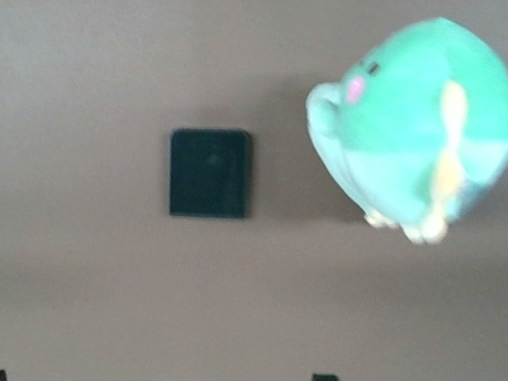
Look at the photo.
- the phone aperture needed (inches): 3.0
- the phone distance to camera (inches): 18.8
